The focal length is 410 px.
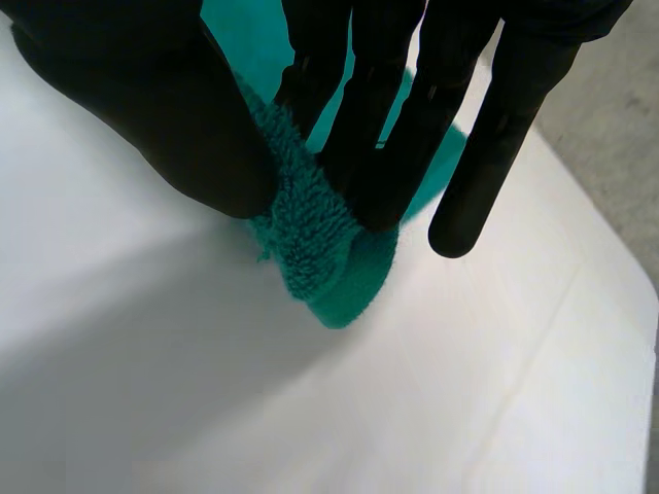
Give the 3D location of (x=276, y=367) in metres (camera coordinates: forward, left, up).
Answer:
(0.188, 0.023, -0.058)

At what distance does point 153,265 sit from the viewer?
18.0cm

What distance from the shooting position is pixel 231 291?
7.59 inches

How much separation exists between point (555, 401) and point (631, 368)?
0.501 feet

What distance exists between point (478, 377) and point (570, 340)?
136 millimetres

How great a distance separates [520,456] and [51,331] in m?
0.259

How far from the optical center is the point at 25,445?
135 mm

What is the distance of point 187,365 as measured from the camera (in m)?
0.170

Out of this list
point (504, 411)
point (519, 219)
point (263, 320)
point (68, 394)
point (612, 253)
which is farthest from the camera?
point (612, 253)

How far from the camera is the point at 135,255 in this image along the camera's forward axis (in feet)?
0.582

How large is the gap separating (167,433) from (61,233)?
0.092m

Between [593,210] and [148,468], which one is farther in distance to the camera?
[593,210]

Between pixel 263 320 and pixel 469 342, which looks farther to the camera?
pixel 469 342

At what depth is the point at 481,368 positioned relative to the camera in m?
0.259

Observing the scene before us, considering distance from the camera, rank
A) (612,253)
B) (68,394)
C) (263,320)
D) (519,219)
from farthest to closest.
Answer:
(612,253) > (519,219) > (263,320) > (68,394)

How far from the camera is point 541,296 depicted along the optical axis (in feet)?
1.124

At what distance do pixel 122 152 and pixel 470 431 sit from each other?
0.239 meters

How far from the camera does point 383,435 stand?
7.91 inches

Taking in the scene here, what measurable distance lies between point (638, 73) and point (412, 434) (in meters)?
0.547

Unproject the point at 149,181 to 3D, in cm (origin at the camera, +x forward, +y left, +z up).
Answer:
(19.5, 8.5, 3.0)

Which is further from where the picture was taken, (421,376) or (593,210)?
(593,210)

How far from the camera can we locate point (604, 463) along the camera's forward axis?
11.22 inches

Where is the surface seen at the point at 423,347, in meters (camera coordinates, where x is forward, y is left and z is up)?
(0.240, -0.058, -0.061)
